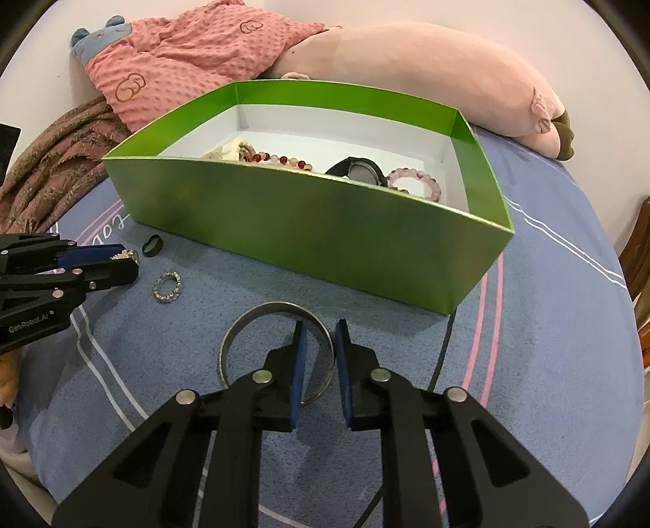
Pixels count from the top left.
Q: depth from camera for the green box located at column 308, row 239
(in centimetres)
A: Around 12.5 centimeters.
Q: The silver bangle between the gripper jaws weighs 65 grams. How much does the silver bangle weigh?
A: 65 grams
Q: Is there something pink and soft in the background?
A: Yes, there is a pink plush behind the box.
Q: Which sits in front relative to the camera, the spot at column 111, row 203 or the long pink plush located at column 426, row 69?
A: The spot at column 111, row 203.
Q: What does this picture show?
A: Black gripper jaws reach toward a silver bangle on a blue cloth surface, with two small rings, an open green box of bracelets and a watch, and soft plush items behind it.
